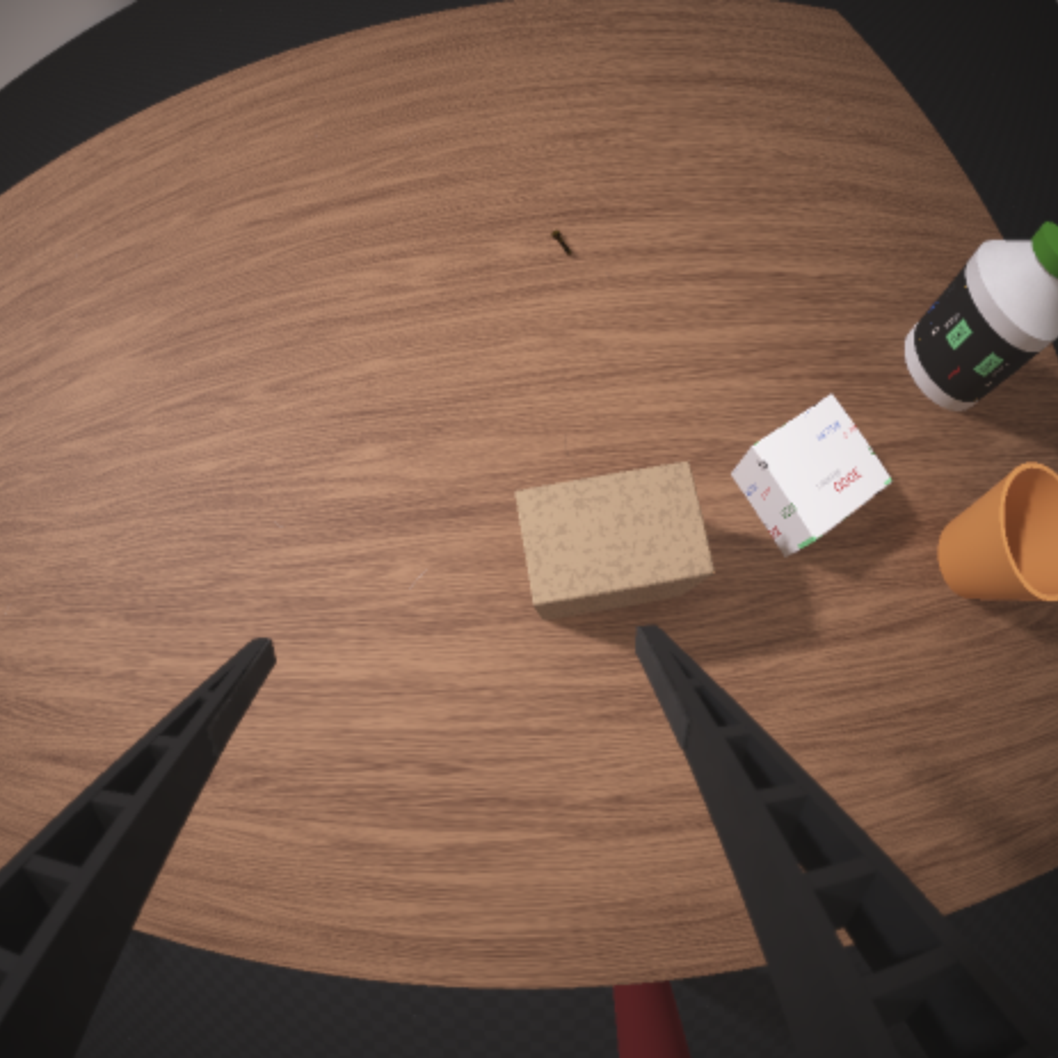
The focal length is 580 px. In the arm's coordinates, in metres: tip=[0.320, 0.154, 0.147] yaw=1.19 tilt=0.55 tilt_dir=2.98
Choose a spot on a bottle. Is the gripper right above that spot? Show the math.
Bottle: pixel (992, 318)
Going straight down, the gripper lands at: (520, 657)
Error right in the image ≈ 0.286 m
Error up in the image ≈ 0.153 m
Image right, in the arm's axes = (cos(yaw), sin(yaw)) = (cos(1.19), sin(1.19)) = (0.372, 0.928)
Image up, in the arm's axes = (-sin(yaw), cos(yaw)) = (-0.928, 0.372)
Move = error right × image right + error up × image up = 0.286 × (0.372, 0.928) + 0.153 × (-0.928, 0.372) = (-0.036, 0.322) m
New position = tip + move = (0.320, 0.154) + (-0.036, 0.322) = (0.284, 0.476) m
Length of the move = √((-0.036)² + 0.322²) = 0.324 m
Lined up (within 0.02 m)? 0.324 ≥ 0.02, so no
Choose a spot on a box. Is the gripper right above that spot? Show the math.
Box: pixel (613, 540)
Going straight down, the gripper lands at: (520, 657)
Error right in the image ≈ 0.049 m
Error up in the image ≈ 0.045 m
Image right, in the arm's axes = (cos(yaw), sin(yaw)) = (cos(1.19), sin(1.19)) = (0.372, 0.928)
Image up, in the arm's axes = (-sin(yaw), cos(yaw)) = (-0.928, 0.372)
Move = error right × image right + error up × image up = 0.049 × (0.372, 0.928) + 0.045 × (-0.928, 0.372) = (-0.024, 0.062) m
New position = tip + move = (0.320, 0.154) + (-0.024, 0.062) = (0.296, 0.216) m
Length of the move = √((-0.024)² + 0.062²) = 0.066 m
Lined up (within 0.02 m)? 0.066 ≥ 0.02, so no
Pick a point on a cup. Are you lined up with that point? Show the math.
Cup: pixel (1029, 533)
Going straight down, the gripper lands at: (520, 657)
Error right in the image ≈ 0.323 m
Error up in the image ≈ 0.042 m
Image right, in the arm's axes = (cos(yaw), sin(yaw)) = (cos(1.19), sin(1.19)) = (0.372, 0.928)
Image up, in the arm's axes = (-sin(yaw), cos(yaw)) = (-0.928, 0.372)
Move = error right × image right + error up × image up = 0.323 × (0.372, 0.928) + 0.042 × (-0.928, 0.372) = (0.081, 0.315) m
New position = tip + move = (0.320, 0.154) + (0.081, 0.315) = (0.401, 0.469) m
Length of the move = √(0.081² + 0.315²) = 0.325 m
Lined up (within 0.02 m)? 0.325 ≥ 0.02, so no
